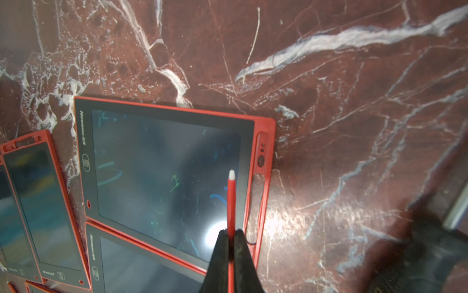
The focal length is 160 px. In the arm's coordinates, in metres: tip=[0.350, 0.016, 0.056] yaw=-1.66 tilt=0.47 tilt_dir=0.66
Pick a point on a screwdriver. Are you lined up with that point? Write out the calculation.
Screwdriver: at (424, 247)
Going straight down, the gripper lands at: (247, 204)
Gap right in the image ≈ 0.102 m
Gap up in the image ≈ -0.001 m
Image right, in the arm's axes = (cos(yaw), sin(yaw)) = (cos(-1.66), sin(-1.66)) = (-0.089, -0.996)
Image up, in the arm's axes = (-sin(yaw), cos(yaw)) = (0.996, -0.089)
Move = gap right × image right + gap up × image up = 0.102 × (-0.089, -0.996) + (-0.001) × (0.996, -0.089) = (-0.010, -0.102) m
Goal = tip + move = (0.350, 0.016) + (-0.010, -0.102) = (0.340, -0.086) m
Distance to move = √((-0.010)² + (-0.102)²) = 0.102 m
Lined up (within 0.02 m)? 0.102 ≥ 0.02, so no
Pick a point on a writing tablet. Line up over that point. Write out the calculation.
Writing tablet: at (127, 266)
Going straight down, the gripper lands at: (247, 204)
Gap right in the image ≈ -0.150 m
Gap up in the image ≈ -0.104 m
Image right, in the arm's axes = (cos(yaw), sin(yaw)) = (cos(-1.66), sin(-1.66)) = (-0.089, -0.996)
Image up, in the arm's axes = (-sin(yaw), cos(yaw)) = (0.996, -0.089)
Move = gap right × image right + gap up × image up = -0.150 × (-0.089, -0.996) + (-0.104) × (0.996, -0.089) = (-0.090, 0.159) m
Goal = tip + move = (0.350, 0.016) + (-0.090, 0.159) = (0.260, 0.175) m
Distance to move = √((-0.090)² + 0.159²) = 0.183 m
Lined up before the move (within 0.02 m)? 0.183 ≥ 0.02, so no
